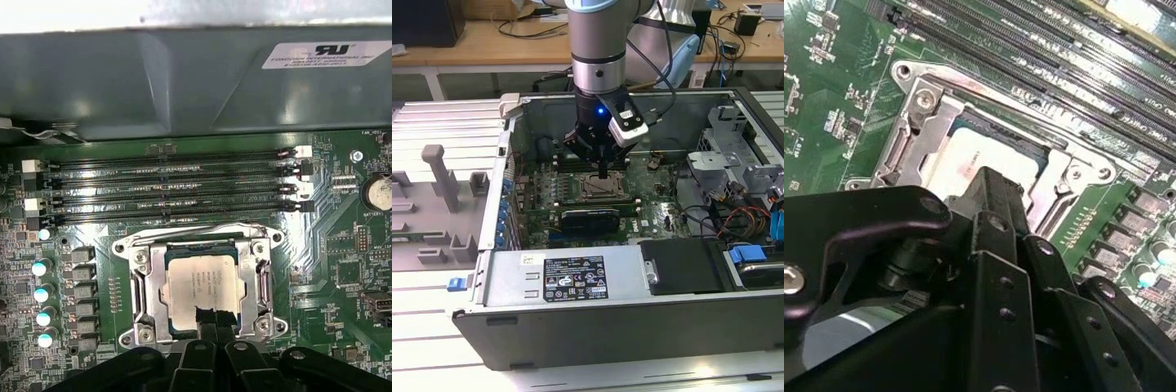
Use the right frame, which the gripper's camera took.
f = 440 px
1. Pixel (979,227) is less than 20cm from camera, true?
yes
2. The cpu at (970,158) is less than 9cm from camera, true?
no
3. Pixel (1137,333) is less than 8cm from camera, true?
no
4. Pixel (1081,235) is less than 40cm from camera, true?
yes
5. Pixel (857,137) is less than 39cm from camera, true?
yes
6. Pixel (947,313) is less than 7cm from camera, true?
no
